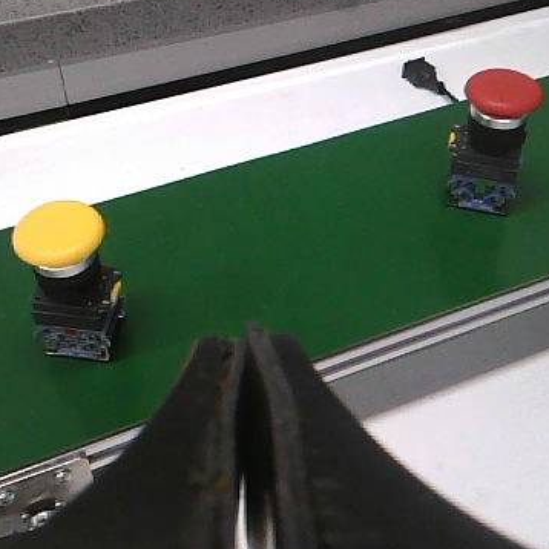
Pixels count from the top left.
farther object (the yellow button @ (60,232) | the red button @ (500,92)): red button
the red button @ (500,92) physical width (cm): 3.7
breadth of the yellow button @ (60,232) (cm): 3.8
